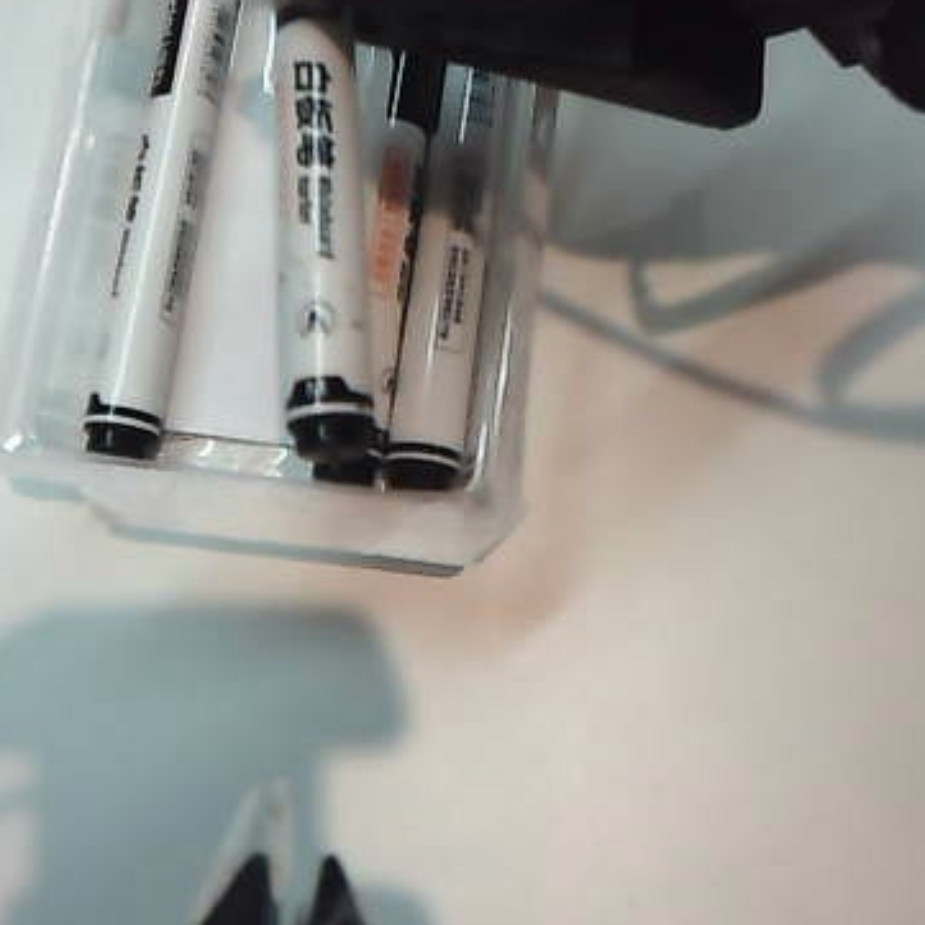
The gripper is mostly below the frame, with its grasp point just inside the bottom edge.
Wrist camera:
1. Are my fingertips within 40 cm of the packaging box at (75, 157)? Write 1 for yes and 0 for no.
1
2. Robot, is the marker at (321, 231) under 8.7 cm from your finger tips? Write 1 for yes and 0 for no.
0
